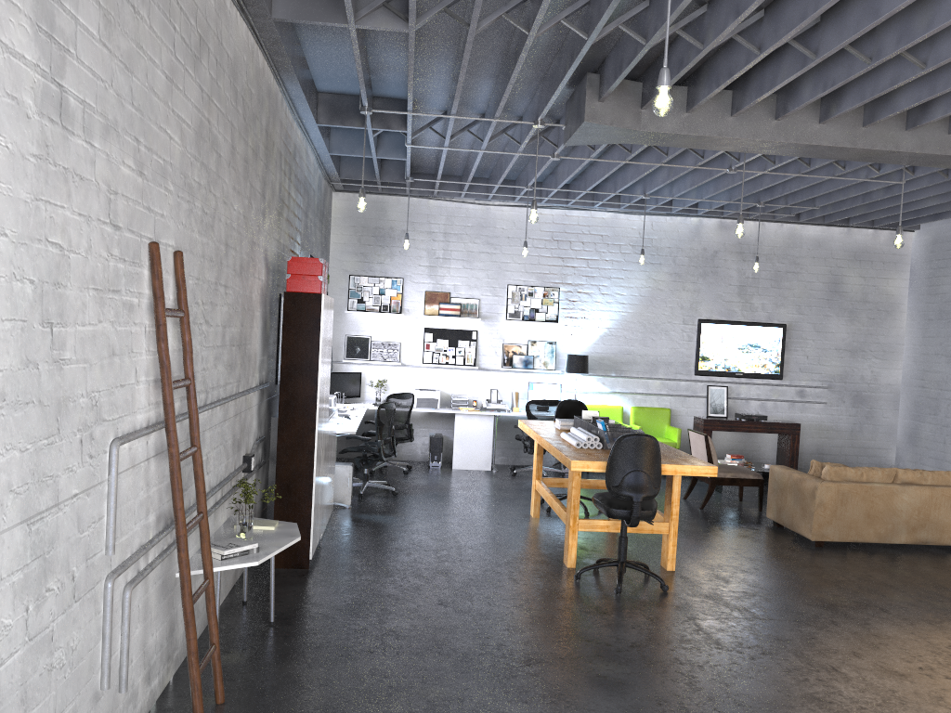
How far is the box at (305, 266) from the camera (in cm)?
612.5
